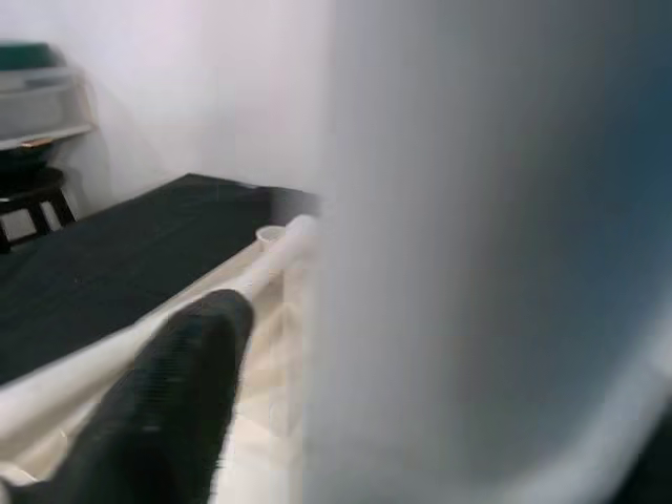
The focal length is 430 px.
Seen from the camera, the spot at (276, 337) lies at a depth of 47.8 cm.
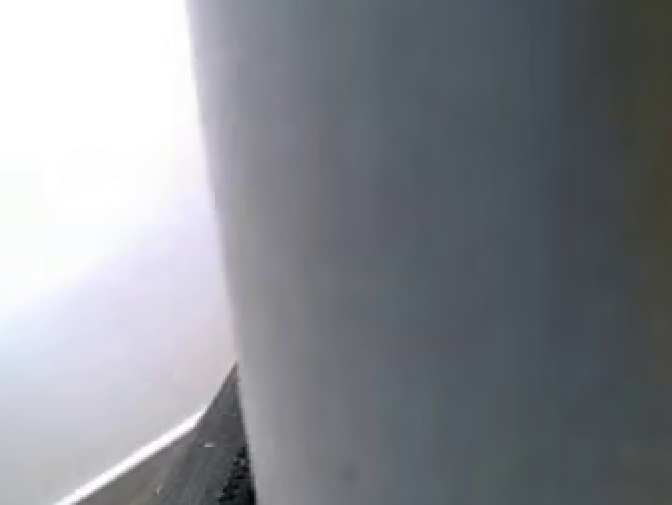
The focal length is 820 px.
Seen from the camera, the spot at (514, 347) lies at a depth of 5.5 cm.
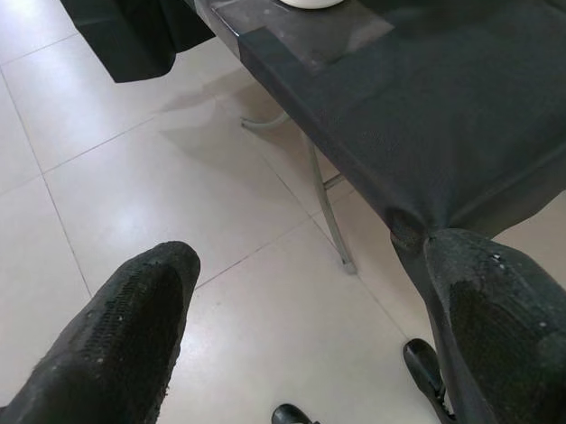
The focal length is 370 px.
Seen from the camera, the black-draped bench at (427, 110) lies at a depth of 23.2 cm.
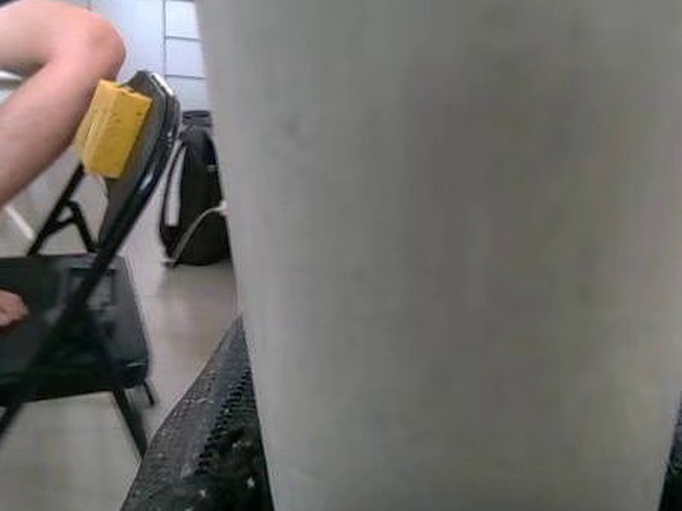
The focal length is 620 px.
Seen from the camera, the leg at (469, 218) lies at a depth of 5.5 cm.
